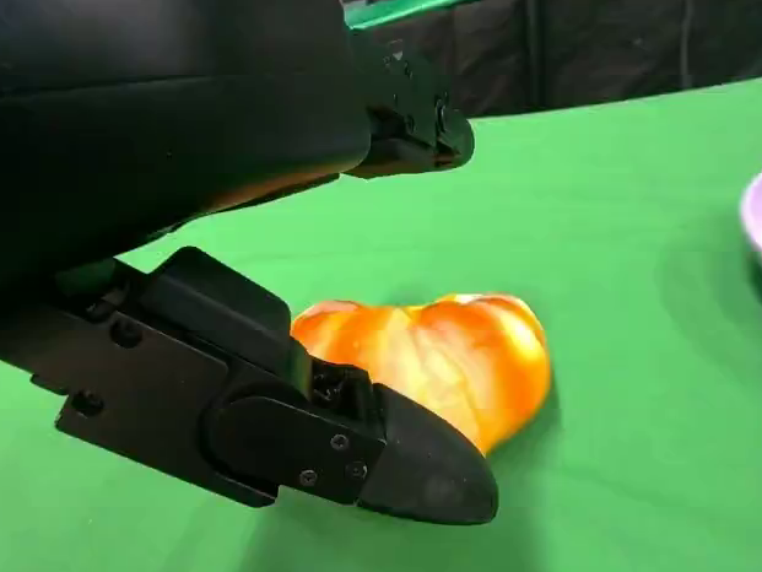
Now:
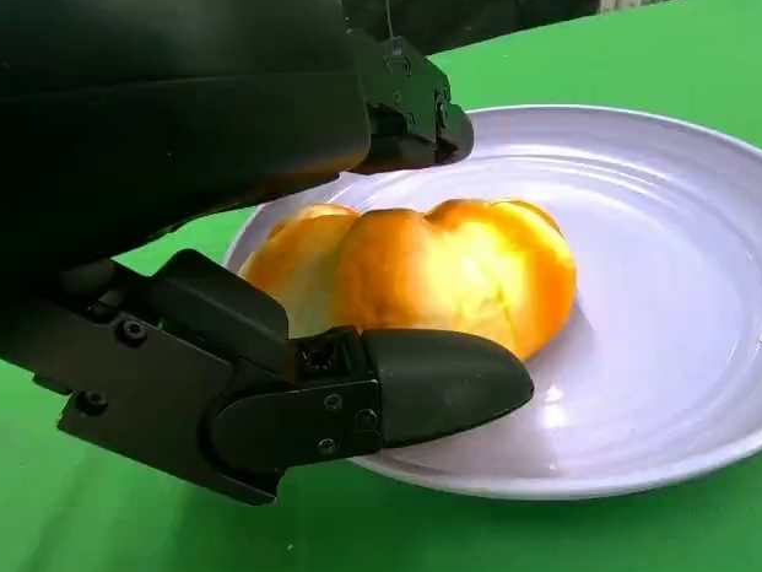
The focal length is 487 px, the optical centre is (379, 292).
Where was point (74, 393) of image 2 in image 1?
on the gripper
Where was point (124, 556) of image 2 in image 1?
[740, 459]
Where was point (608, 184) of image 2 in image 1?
out of view
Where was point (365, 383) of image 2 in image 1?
on the gripper
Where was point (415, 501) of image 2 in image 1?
out of view
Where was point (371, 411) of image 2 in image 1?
on the gripper
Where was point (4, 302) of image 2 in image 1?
on the gripper
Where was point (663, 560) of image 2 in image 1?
out of view
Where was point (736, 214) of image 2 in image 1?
out of view
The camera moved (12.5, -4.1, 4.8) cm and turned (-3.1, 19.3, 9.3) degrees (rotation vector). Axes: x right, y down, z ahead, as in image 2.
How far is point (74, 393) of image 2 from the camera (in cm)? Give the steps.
Match in image 1: it moves with the camera, so can't triangulate
Depth by eye ≈ 7.5 cm
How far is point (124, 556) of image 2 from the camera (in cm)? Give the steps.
Match in image 1: (740, 459)
Lens distortion: small
Without the rotation = (740, 459) rotated by (3.1, -19.3, -9.3) degrees = (543, 368)
Parallax in x = 543 - 124 = 419 px
Pixels from centre = 543 - 379 = 164 px
Depth = (focal length * move right - pixels from centre * move ahead) / parallax = (487 * 12.5 - 164 * 4.8) / 419 = (6087.5 - 787.2) / 419 = 5300.3 / 419 = 12.6 cm
